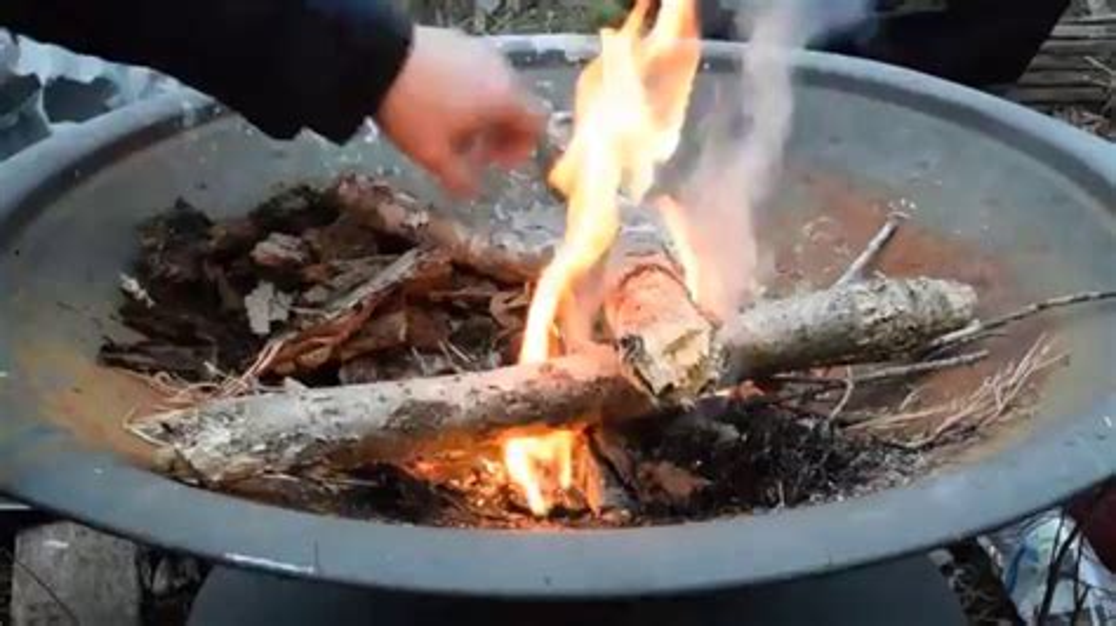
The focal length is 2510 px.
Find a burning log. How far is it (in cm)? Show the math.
Position in the image: (540, 384)
Endpoints: (173, 455), (971, 307)
Size in the image = √((971 − 173)² + (455 − 307)²) = 812 px
Real size ≈ 50.0 cm
Depth = focal length × real size ÷ size in the image = 2510 × 50.0 ÷ 812 = 154.6 cm
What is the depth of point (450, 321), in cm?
176.6
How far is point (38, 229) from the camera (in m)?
1.674
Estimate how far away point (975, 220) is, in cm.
180.9
